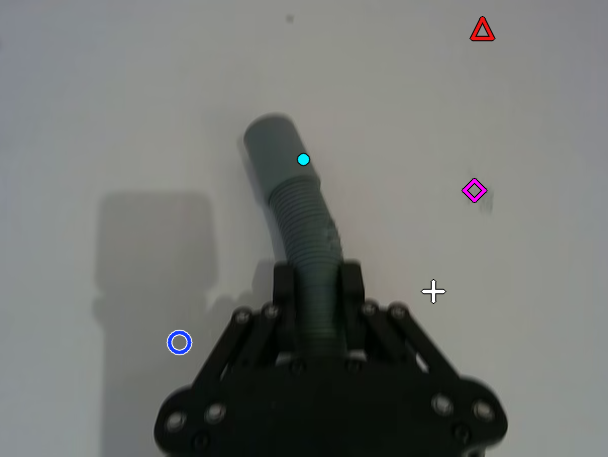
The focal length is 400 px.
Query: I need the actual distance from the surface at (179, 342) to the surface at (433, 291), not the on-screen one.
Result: About 9.6 centimeters apart.
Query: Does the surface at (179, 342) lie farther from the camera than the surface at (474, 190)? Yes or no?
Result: No
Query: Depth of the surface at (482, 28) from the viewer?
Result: Depth: 22.9 centimeters.
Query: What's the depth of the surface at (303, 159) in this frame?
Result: 17.4 centimeters, roughly.
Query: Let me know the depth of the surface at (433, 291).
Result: The surface at (433, 291) sits about 15.3 centimeters away.
